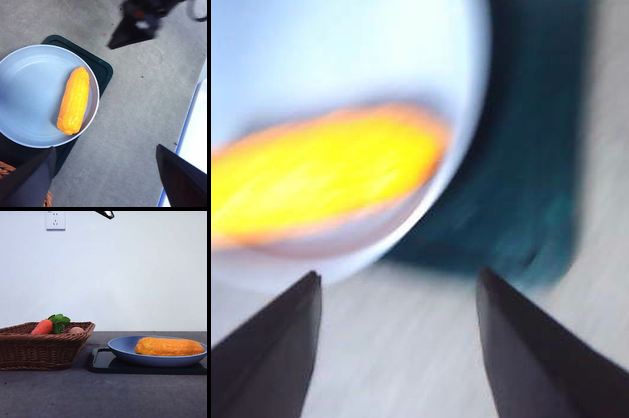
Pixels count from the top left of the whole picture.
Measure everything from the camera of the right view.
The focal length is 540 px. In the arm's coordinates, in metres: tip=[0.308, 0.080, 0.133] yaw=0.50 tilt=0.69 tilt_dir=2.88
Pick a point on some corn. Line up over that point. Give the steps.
Corn: at (299, 175)
Spot straight below the gripper: (533, 253)
Error right in the image ≈ -0.080 m
Error up in the image ≈ 0.030 m
Image right, in the arm's axes = (cos(yaw), sin(yaw)) = (cos(0.50), sin(0.50)) = (0.878, 0.479)
Image up, in the arm's axes = (-sin(yaw), cos(yaw)) = (-0.479, 0.878)
Move = error right × image right + error up × image up = -0.080 × (0.878, 0.479) + 0.030 × (-0.479, 0.878) = (-0.085, -0.012) m
New position = tip + move = (0.308, 0.080) + (-0.085, -0.012) = (0.223, 0.068) m
Distance to move = √((-0.085)² + (-0.012)²) = 0.086 m
Lined up before moving (within 0.02 m)? 0.086 ≥ 0.02, so no
